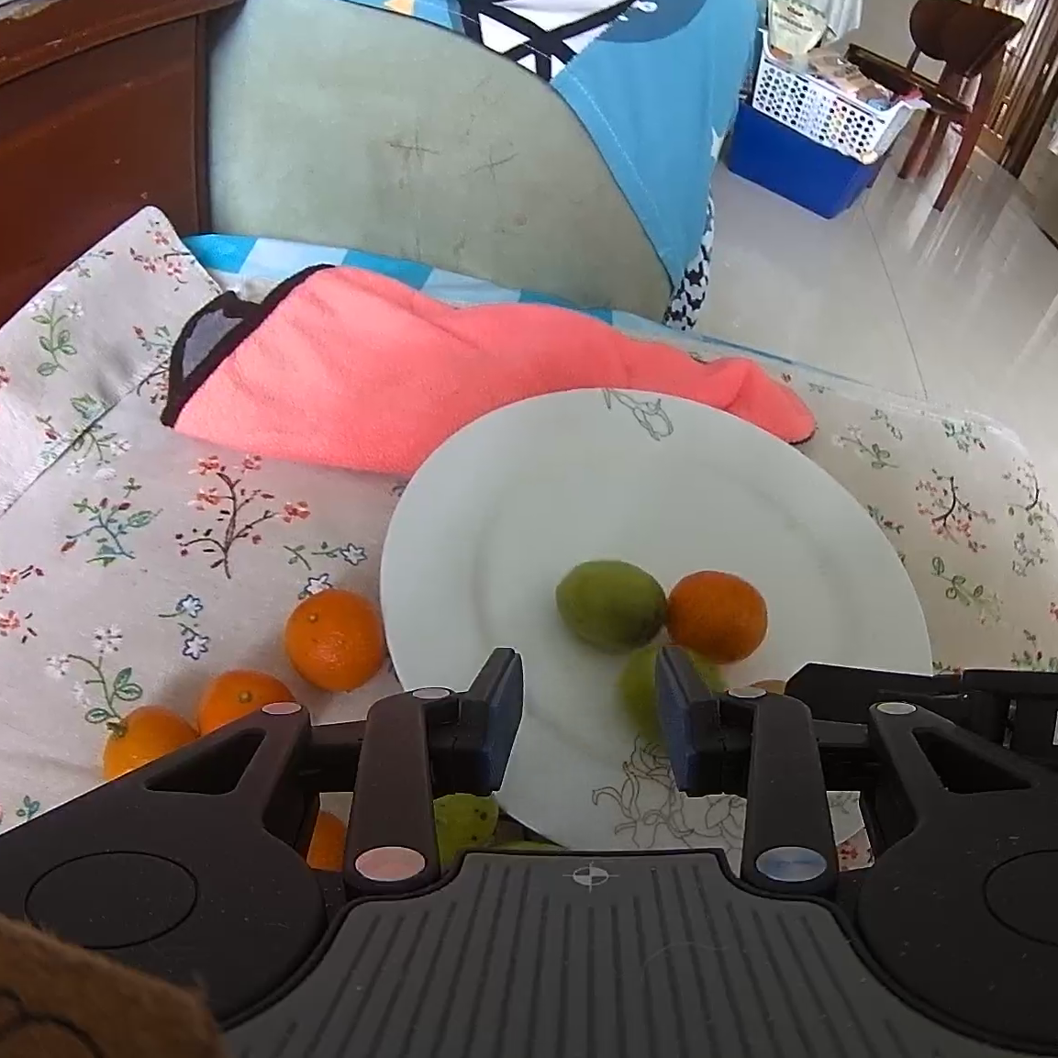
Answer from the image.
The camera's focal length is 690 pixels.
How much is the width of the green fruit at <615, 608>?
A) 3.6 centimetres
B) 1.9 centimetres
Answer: A
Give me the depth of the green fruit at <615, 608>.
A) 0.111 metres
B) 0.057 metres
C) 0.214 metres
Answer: C
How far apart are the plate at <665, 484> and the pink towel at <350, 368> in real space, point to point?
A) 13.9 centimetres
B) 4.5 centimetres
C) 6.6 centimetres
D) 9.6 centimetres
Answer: A
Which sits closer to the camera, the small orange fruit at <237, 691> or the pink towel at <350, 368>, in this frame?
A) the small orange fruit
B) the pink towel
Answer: A
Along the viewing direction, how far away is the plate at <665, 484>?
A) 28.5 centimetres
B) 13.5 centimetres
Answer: A
